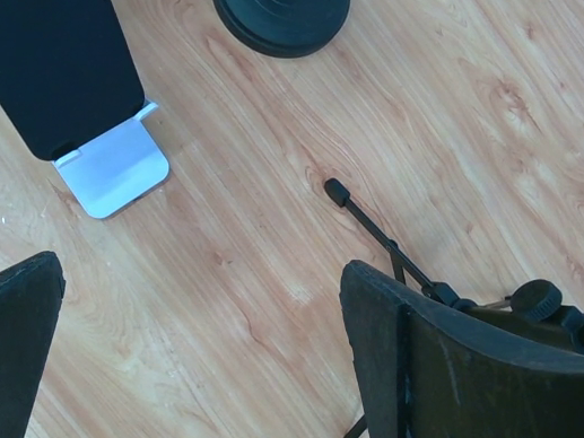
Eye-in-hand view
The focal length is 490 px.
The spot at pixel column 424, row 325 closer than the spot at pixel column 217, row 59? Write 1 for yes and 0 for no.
1

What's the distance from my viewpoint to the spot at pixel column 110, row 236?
12.6 in.

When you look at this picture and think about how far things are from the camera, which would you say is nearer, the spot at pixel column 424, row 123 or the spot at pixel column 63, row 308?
The spot at pixel column 63, row 308.

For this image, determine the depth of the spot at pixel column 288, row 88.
14.9 in.

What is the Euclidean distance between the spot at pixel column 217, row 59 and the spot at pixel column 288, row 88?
2.3 in.

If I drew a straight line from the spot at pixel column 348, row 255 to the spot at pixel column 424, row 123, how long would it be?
5.1 in.

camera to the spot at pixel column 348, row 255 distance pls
15.0 in.

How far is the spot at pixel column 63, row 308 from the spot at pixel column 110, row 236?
2.2 in.

